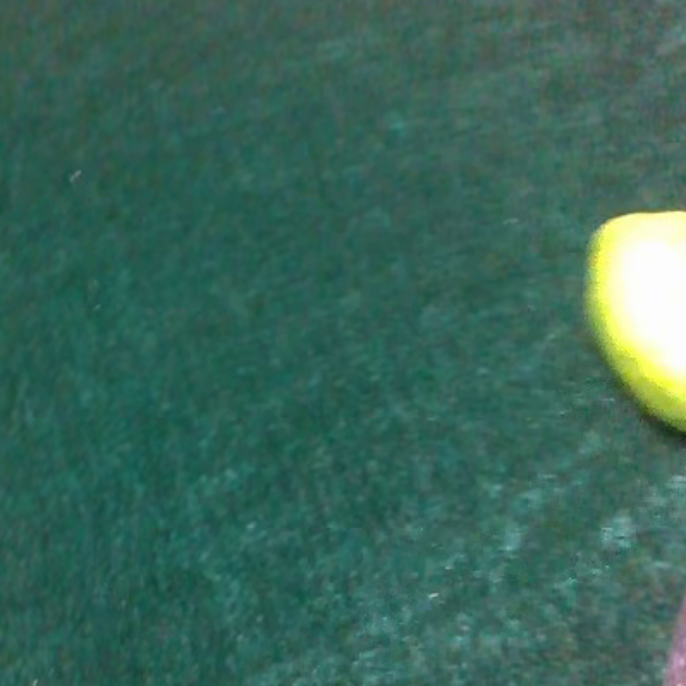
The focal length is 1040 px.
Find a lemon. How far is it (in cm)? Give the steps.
Pixel: (666, 300)
Endpoints: (667, 212), (667, 420)
Apparent span = 420 - 212 = 208 px
Real span ≈ 7.1 cm
Distance from the camera = focal length × real span / apparent span = 1040 × 7.1 / 208 = 35.5 cm
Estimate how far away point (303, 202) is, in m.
0.422
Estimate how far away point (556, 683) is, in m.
0.362
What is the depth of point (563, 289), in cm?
40.6
